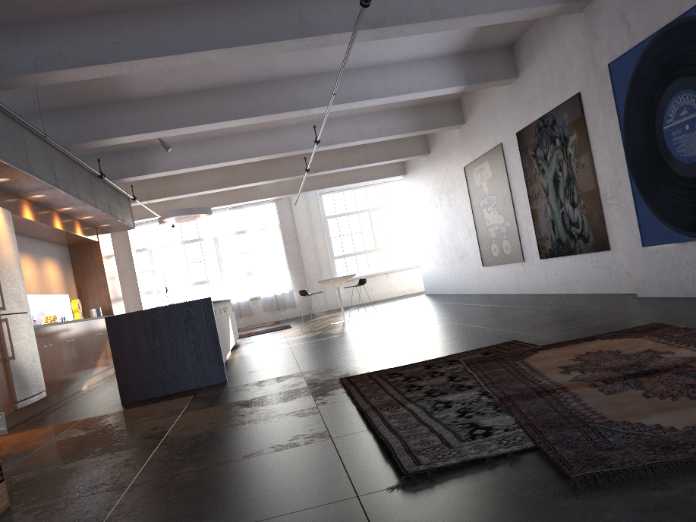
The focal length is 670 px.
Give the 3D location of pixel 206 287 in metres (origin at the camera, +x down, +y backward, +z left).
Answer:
(0.82, -21.12, 4.41)

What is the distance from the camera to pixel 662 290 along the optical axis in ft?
23.9

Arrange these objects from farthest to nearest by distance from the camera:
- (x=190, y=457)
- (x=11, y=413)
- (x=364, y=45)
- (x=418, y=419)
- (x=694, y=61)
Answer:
(x=364, y=45) → (x=11, y=413) → (x=694, y=61) → (x=190, y=457) → (x=418, y=419)

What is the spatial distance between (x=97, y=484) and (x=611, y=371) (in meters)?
3.03

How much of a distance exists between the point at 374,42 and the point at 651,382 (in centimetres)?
697

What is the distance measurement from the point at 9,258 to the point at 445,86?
21.3ft

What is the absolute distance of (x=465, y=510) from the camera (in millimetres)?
2282

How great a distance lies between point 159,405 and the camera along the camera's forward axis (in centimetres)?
665

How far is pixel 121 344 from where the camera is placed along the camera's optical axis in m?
7.39

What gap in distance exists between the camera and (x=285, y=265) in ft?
69.7

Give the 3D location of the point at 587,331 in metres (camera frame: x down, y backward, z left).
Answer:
(0.63, -5.90, -2.14)

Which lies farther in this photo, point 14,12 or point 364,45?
point 364,45

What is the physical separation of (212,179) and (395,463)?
1341 cm

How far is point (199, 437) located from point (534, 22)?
7.76 meters

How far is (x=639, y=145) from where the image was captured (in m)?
7.23

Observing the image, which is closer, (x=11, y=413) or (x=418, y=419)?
(x=418, y=419)

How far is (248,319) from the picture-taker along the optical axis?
69.2 feet

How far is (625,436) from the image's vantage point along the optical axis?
2.64 metres

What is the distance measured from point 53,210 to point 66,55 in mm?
3895

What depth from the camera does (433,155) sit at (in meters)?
16.1

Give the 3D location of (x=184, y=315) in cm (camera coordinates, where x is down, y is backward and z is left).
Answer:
(60, -748, 180)

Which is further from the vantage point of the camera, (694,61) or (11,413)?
(11,413)

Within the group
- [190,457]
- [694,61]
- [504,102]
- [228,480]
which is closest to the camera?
[228,480]
